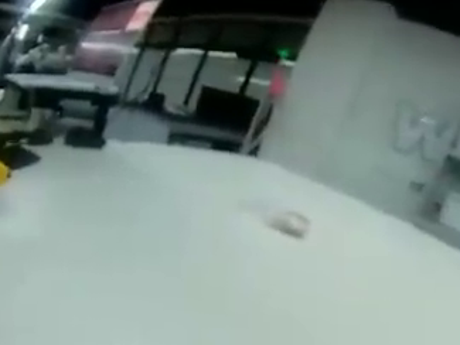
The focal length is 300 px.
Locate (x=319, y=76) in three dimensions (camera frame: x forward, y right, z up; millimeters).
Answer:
(2958, 858, 1031)

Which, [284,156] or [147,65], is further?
[147,65]

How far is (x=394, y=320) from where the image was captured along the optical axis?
0.825 ft

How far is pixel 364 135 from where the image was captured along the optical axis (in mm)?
2748

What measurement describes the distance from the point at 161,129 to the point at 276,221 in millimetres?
2095

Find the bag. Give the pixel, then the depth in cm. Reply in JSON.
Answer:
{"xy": [289, 223], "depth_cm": 43.9}

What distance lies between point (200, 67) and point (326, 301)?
4375 mm

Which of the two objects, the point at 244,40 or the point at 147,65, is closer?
the point at 244,40

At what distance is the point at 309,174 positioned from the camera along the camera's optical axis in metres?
2.932

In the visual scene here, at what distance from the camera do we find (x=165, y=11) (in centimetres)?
467.5

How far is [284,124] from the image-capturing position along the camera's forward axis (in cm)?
311.0

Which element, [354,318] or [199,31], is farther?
[199,31]

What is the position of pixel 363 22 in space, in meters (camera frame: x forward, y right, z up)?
(2.763, 1.261, 1.721)

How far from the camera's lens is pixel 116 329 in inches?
6.40

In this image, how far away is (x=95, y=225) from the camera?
292mm

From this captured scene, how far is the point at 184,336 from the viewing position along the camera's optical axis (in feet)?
0.568

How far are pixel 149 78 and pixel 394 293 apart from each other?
4.925m

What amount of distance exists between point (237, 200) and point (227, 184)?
0.099 metres
